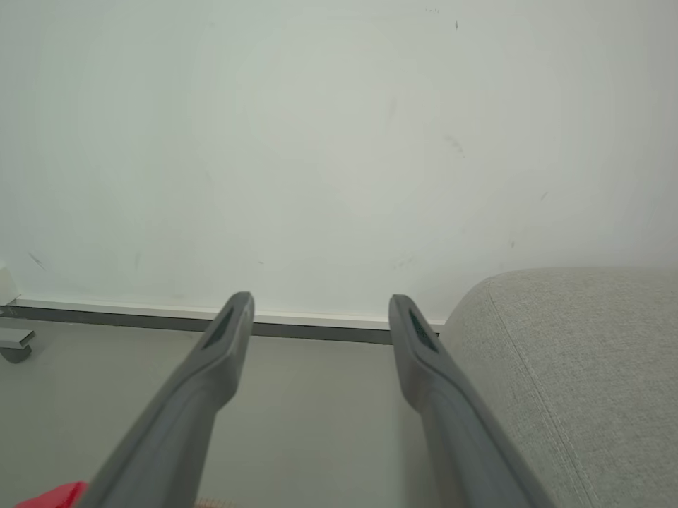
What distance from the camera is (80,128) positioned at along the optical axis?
0.61 meters

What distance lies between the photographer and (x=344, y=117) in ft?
1.86

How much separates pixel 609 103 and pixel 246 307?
0.64m

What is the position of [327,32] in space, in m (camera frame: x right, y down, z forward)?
(-0.018, -0.321, 0.520)

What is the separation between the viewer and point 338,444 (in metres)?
0.56

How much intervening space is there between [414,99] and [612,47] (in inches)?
10.83

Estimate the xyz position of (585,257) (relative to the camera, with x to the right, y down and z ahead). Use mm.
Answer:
(441, 6, 630)

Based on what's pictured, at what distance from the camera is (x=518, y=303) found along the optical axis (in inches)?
13.88

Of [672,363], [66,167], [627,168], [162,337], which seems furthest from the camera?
[162,337]

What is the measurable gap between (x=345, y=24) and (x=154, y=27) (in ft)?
0.96

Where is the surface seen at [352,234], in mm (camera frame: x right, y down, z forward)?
(24, -36, 658)

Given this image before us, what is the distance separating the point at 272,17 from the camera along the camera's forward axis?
20.35 inches

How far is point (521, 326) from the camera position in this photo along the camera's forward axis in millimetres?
324

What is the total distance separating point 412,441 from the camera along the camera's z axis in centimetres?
56.4

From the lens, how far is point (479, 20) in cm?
49.6

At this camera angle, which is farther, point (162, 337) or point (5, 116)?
point (162, 337)

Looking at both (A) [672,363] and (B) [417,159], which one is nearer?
(A) [672,363]

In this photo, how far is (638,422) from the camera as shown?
21.5 centimetres

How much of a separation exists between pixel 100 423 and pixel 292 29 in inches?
29.05

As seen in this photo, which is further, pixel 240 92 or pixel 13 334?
pixel 13 334

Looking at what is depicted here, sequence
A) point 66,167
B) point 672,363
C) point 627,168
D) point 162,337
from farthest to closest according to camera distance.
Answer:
1. point 162,337
2. point 66,167
3. point 627,168
4. point 672,363

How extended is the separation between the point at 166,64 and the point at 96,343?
627 mm

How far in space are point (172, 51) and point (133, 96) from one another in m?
0.11
